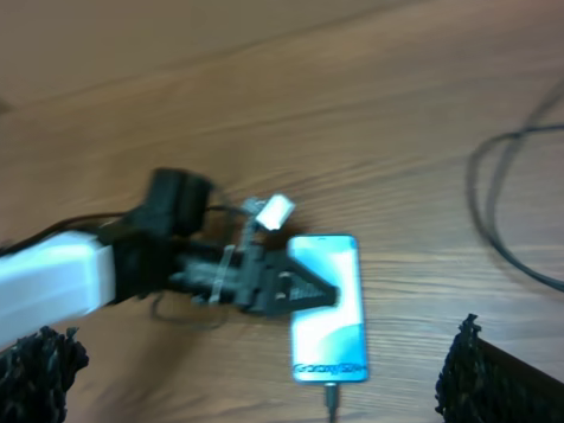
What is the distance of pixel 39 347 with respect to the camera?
0.08m

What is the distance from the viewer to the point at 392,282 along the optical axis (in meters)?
0.42

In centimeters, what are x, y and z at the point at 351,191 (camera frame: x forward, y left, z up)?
(48.1, -8.5, 2.5)

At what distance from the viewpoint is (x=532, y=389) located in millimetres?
69

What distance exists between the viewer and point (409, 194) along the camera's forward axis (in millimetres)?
455

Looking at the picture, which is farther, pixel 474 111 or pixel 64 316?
pixel 474 111

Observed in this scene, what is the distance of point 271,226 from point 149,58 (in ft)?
1.53

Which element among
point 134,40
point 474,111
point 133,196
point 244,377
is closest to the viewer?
point 244,377

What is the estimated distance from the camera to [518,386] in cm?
7.2

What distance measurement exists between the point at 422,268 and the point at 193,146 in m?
0.38

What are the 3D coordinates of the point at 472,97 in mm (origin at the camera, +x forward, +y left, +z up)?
(474, -230, 138)

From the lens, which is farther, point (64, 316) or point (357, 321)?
point (357, 321)

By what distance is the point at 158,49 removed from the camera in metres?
0.67

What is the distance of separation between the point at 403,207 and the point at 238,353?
0.26m

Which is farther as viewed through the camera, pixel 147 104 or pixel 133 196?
pixel 147 104

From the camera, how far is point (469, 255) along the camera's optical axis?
0.41 m

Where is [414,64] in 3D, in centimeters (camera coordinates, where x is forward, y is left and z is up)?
(52.1, -17.7, 19.7)

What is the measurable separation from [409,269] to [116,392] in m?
0.40

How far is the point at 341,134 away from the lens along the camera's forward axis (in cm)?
51.9

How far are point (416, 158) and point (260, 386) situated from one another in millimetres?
322

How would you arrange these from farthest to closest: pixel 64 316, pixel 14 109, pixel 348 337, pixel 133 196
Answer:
pixel 14 109 → pixel 133 196 → pixel 348 337 → pixel 64 316

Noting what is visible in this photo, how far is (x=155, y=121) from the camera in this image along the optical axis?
0.66 m

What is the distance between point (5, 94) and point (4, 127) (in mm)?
77
